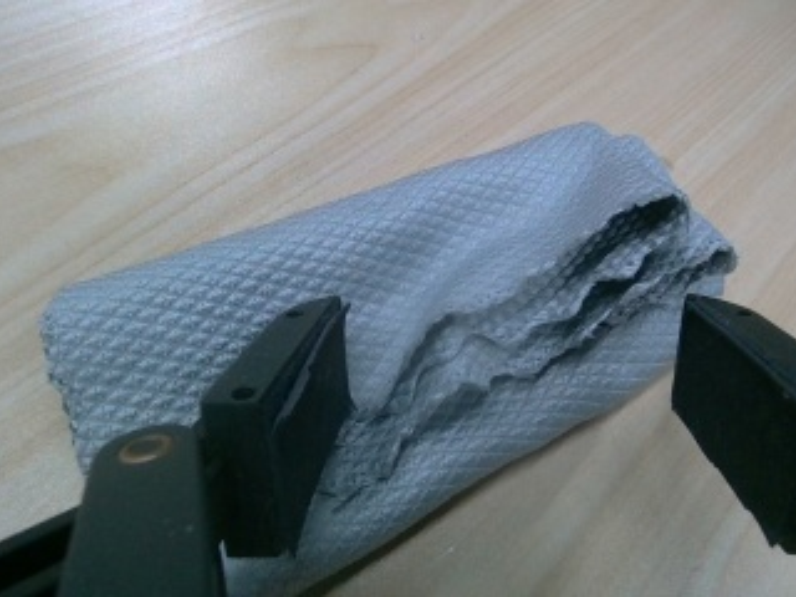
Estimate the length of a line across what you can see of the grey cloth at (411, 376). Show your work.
Physical size ~ 6.5 cm
Edges: (353, 197), (450, 495)
Size in the image = sqrt((450 - 353)**2 + (495 - 197)**2) = 313 px
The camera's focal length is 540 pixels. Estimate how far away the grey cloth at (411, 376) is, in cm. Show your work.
Distance from the camera = focal length * physical size / size in the image = 540 * 6.5 / 313 = 11.2 cm
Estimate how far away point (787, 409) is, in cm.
6.9
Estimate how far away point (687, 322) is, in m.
0.092
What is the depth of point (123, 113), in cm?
13.7
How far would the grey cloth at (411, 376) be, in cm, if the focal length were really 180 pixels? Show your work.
Distance from the camera = focal length * physical size / size in the image = 180 * 6.5 / 313 = 3.7 cm
